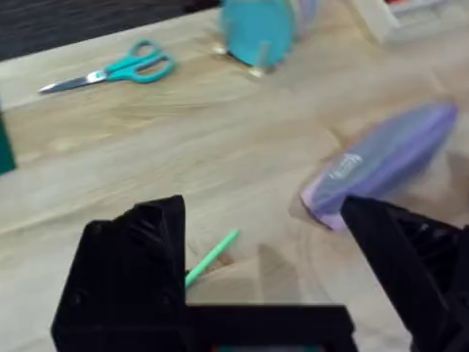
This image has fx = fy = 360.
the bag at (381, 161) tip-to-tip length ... 217 mm.
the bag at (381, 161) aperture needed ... 80 mm.
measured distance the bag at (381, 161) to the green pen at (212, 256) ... 227 mm.
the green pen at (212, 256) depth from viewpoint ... 451 mm.
